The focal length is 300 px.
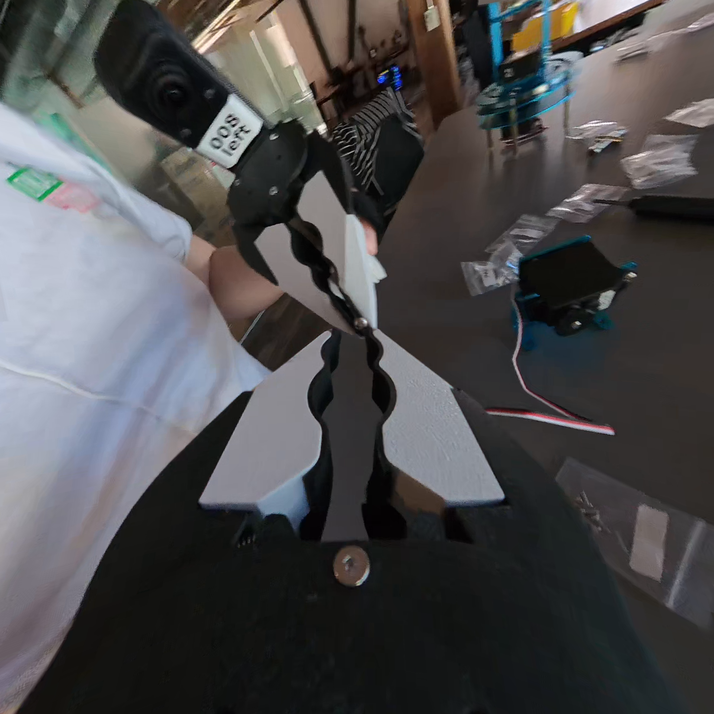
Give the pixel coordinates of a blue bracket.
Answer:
[603,321]

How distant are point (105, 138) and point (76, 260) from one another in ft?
8.925

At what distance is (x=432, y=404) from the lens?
9.0 centimetres

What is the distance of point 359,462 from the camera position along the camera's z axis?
22.5cm

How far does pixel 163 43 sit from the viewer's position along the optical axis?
0.443 ft

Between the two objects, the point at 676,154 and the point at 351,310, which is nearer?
the point at 351,310

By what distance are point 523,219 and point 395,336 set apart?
7.73 inches

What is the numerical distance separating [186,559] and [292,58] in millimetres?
4779

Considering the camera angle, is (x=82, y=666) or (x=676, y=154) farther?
(x=676, y=154)

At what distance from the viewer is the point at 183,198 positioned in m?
2.368

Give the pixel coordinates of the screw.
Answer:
[361, 321]

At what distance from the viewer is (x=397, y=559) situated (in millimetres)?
51

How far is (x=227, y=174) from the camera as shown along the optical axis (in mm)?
2619

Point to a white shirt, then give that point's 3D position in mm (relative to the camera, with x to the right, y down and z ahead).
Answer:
(77, 309), at (-190, -33, 204)

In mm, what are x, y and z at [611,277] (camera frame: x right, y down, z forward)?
(144, -45, 169)

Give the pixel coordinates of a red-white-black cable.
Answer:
[553, 420]

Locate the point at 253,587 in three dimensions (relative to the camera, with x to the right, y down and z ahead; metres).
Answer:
(-0.017, 0.037, 0.048)

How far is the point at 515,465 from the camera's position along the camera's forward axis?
0.071m

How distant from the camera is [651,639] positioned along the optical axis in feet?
0.392

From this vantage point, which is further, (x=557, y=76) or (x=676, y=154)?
(x=557, y=76)

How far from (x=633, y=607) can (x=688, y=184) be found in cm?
33.5
